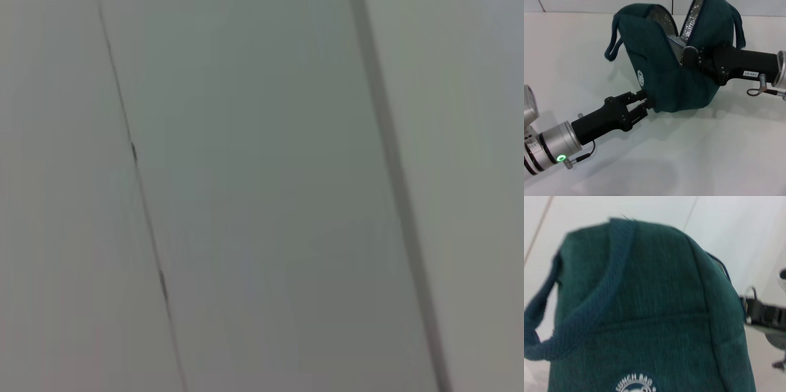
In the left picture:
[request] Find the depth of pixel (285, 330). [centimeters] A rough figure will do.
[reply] 149 centimeters
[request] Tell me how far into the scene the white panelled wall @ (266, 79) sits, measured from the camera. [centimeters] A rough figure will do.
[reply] 149 centimeters
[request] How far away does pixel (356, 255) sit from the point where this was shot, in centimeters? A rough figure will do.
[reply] 149 centimeters
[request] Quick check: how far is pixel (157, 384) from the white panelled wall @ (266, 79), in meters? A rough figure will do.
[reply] 0.49 meters
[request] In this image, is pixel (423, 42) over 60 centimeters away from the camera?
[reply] Yes
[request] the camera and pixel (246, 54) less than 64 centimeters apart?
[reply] No
